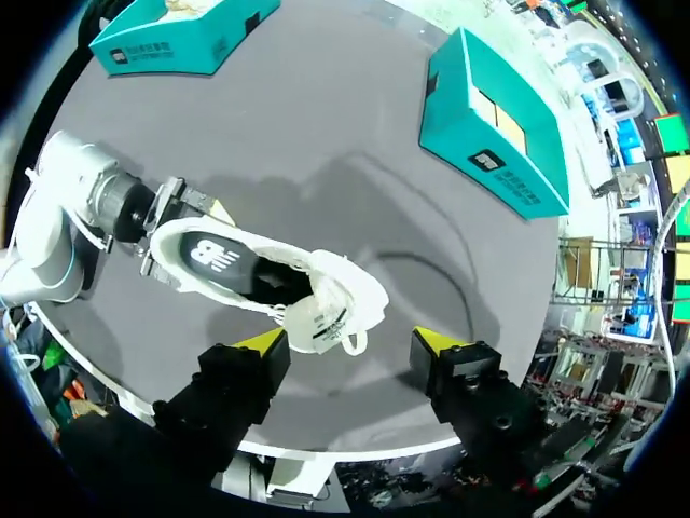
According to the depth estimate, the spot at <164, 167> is 25.0 cm from the camera.
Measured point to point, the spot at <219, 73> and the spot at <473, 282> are 62.0 cm apart.
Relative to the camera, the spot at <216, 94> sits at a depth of 26.8 cm.
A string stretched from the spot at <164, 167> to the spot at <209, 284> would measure 20.6 cm.
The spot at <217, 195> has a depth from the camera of 27.8 cm.
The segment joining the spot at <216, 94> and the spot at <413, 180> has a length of 37.1 cm.
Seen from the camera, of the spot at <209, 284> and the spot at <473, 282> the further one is the spot at <473, 282>.
